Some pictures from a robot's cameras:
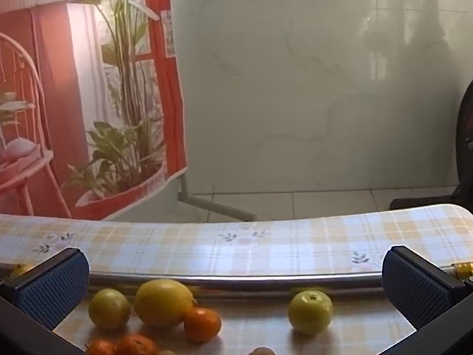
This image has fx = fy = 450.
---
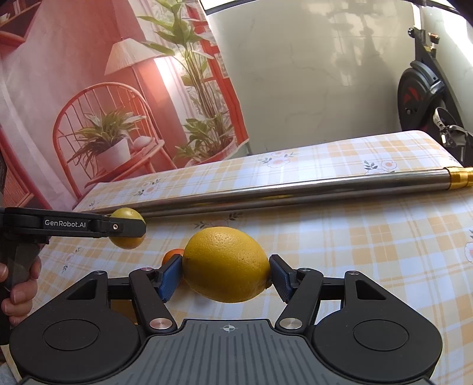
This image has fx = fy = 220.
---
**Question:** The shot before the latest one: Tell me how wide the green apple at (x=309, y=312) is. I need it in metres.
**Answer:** 0.05

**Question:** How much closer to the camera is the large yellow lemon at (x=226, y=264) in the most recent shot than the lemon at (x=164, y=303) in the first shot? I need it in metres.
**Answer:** 0.32

